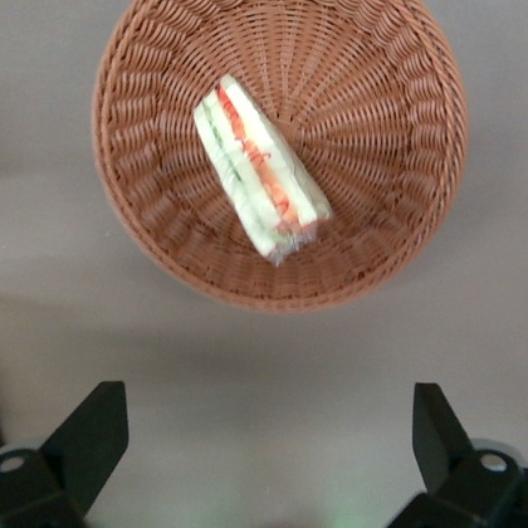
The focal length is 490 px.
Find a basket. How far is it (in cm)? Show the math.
Position in the image: (145, 76)
Edge pixels: (141, 243), (419, 0)
Size in the image = sqrt((419 - 141)^2 + (243 - 0)^2) = 369 px
Actual size ≈ 28.9 cm
Depth = focal length * actual size / size in the image = 490 * 28.9 / 369 = 38.4 cm
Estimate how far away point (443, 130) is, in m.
0.38
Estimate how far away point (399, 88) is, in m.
0.41
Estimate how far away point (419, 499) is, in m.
0.09
